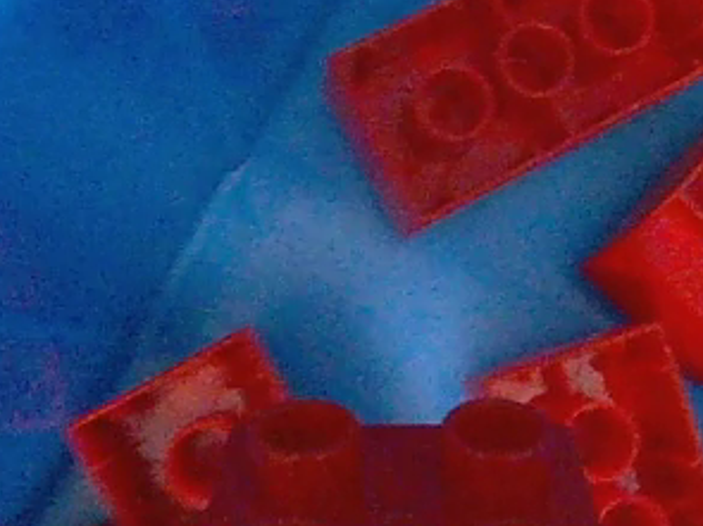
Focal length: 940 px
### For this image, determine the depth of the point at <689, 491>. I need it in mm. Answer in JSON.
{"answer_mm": 150}

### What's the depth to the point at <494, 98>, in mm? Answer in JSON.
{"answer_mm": 160}

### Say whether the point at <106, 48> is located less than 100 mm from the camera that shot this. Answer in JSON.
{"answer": true}

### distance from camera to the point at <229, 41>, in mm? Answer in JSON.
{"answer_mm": 122}

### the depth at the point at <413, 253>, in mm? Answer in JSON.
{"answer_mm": 172}

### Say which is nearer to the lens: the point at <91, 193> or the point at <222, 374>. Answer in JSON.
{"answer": "point at <91, 193>"}

